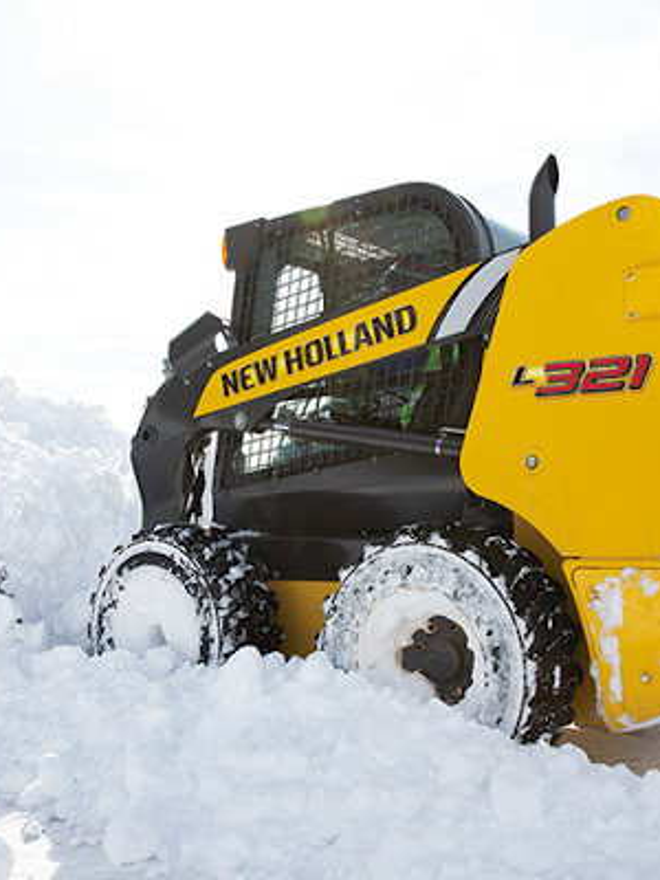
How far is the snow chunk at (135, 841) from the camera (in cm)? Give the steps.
Edges: (102, 839), (160, 839)
True span ≈ 16.9 cm
Span in the image = 160 - 102 = 58 px
Focal length ≈ 940 px
Depth = focal length · true span / span in the image = 940 · 16.9 / 58 = 273.9 cm
